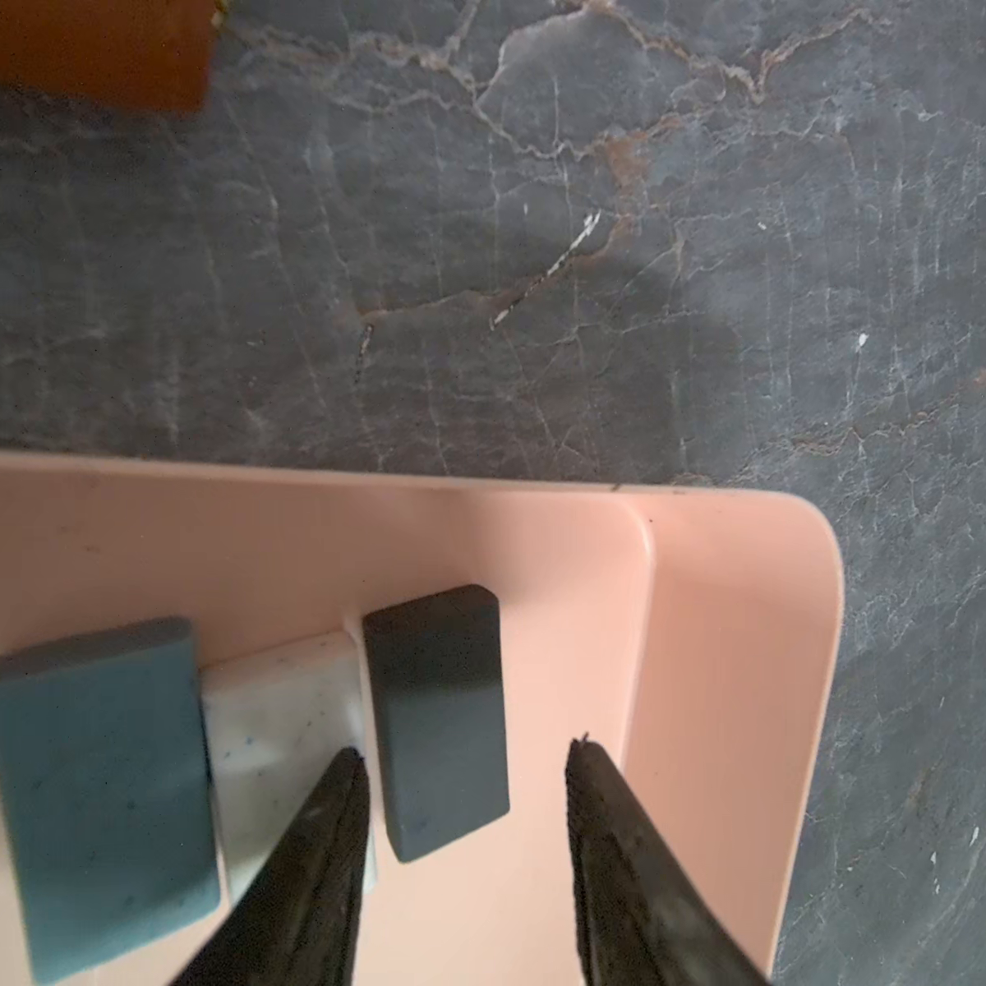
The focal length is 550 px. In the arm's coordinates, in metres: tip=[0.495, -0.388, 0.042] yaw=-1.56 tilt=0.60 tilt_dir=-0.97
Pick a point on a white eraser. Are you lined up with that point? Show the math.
White eraser: pixel (278, 725)
Going straight down, the gripper lands at: (454, 768)
Gap right in the picture ≈ -0.030 m
Gap up in the picture ≈ 0.016 m
Picture right, in the arm's axes = (cos(yaw), sin(yaw)) = (cos(-1.56), sin(-1.56)) = (0.011, -1.000)
Picture up, in the arm's axes = (-sin(yaw), cos(yaw)) = (1.000, 0.011)
Move = gap right × picture right + gap up × picture up = -0.030 × (0.011, -1.000) + 0.016 × (1.000, 0.011) = (0.016, 0.030) m
Target = tip + move = (0.495, -0.388) + (0.016, 0.030) = (0.511, -0.358) m
Distance to move = √(0.016² + 0.030²) = 0.034 m
Lined up (within 0.02 m)? 0.034 ≥ 0.02, so no
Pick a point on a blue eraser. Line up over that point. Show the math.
Blue eraser: pixel (103, 793)
Going straight down, the gripper lands at: (454, 768)
Gap right in the picture ≈ -0.052 m
Gap up in the picture ≈ 0.015 m, ignoring height (the point only appears below the landing spot because of the viewpoint)
Picture right, in the arm's axes = (cos(yaw), sin(yaw)) = (cos(-1.56), sin(-1.56)) = (0.011, -1.000)
Picture up, in the arm's axes = (-sin(yaw), cos(yaw)) = (1.000, 0.011)
Move = gap right × picture right + gap up × picture up = -0.052 × (0.011, -1.000) + 0.015 × (1.000, 0.011) = (0.014, 0.052) m
Target = tip + move = (0.495, -0.388) + (0.014, 0.052) = (0.509, -0.336) m
Distance to move = √(0.014² + 0.052²) = 0.054 m
Lined up before the move (within 0.02 m)? 0.054 ≥ 0.02, so no
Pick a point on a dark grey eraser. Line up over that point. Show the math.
Dark grey eraser: pixel (436, 721)
Going straight down, the gripper lands at: (454, 768)
Gap right in the picture ≈ -0.004 m
Gap up in the picture ≈ 0.010 m
Picture right, in the arm's axes = (cos(yaw), sin(yaw)) = (cos(-1.56), sin(-1.56)) = (0.011, -1.000)
Picture up, in the arm's axes = (-sin(yaw), cos(yaw)) = (1.000, 0.011)
Move = gap right × picture right + gap up × picture up = -0.004 × (0.011, -1.000) + 0.010 × (1.000, 0.011) = (0.010, 0.004) m
Target = tip + move = (0.495, -0.388) + (0.010, 0.004) = (0.505, -0.384) m
Distance to move = √(0.010² + 0.004²) = 0.011 m
Lined up before the move (within 0.02 m)? 0.011 < 0.02, so yes
